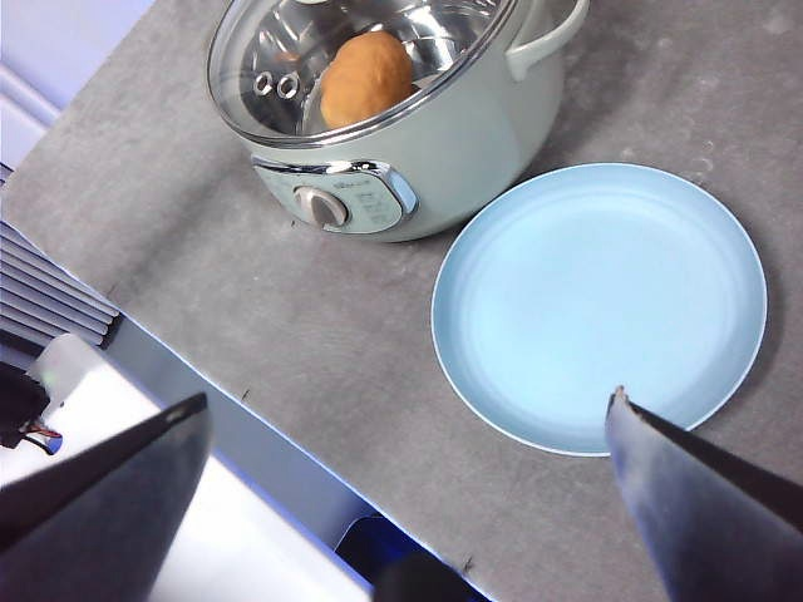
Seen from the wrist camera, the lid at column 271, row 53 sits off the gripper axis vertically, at 9cm up.
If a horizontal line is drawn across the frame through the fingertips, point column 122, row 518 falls below it.
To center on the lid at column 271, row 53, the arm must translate left.
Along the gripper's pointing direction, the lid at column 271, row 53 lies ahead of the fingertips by 38cm.
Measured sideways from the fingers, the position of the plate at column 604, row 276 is 13cm to the right.
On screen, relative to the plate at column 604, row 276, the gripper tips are lower.
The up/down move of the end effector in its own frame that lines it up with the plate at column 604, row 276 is 5cm down.
